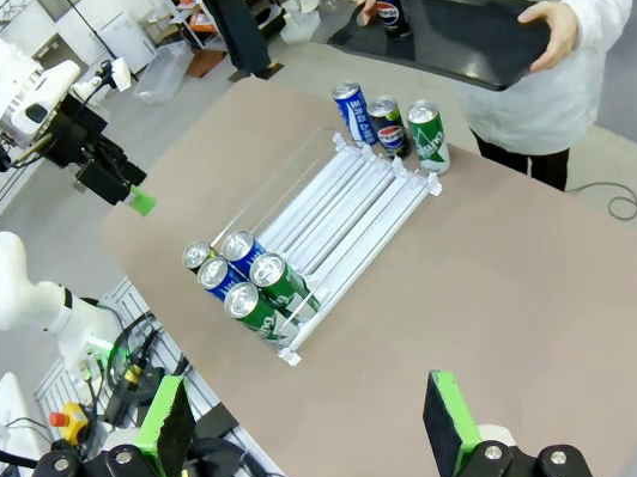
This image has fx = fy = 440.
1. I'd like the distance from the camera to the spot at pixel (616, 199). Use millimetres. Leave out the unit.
1409
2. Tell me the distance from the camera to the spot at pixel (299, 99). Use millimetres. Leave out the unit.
1073
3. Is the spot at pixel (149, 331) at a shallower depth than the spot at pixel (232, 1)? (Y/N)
Y
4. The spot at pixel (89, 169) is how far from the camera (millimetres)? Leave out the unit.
427
